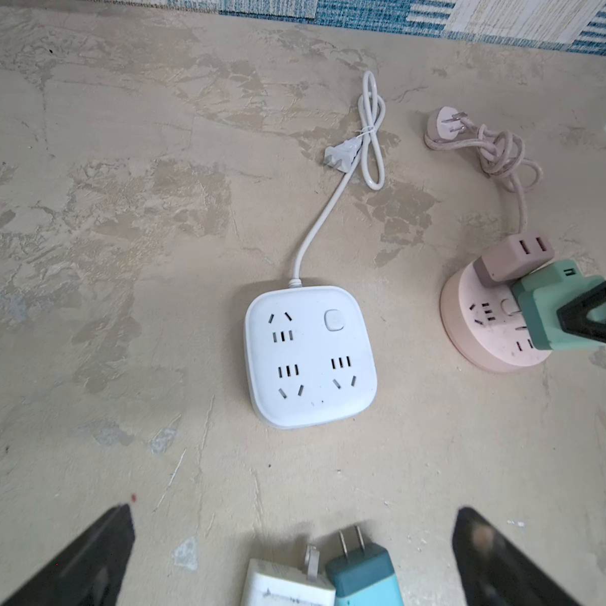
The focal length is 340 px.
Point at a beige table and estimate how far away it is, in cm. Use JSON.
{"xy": [38, 263], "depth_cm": 27.5}
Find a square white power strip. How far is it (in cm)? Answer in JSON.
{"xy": [311, 357], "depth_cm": 25.8}
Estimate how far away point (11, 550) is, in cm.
20.9
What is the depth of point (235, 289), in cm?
29.8
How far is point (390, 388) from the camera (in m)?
0.292
